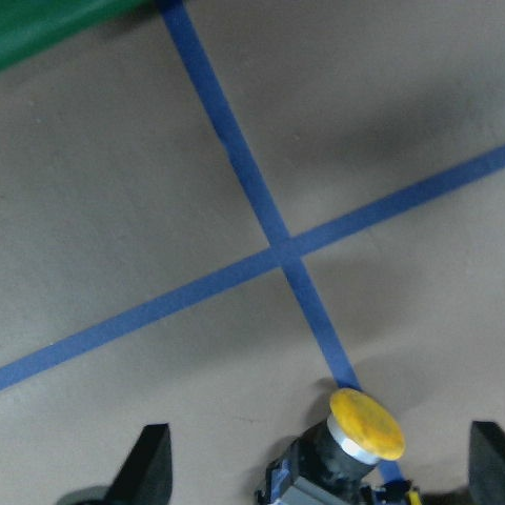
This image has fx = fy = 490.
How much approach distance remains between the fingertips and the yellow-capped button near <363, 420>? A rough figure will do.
~5cm
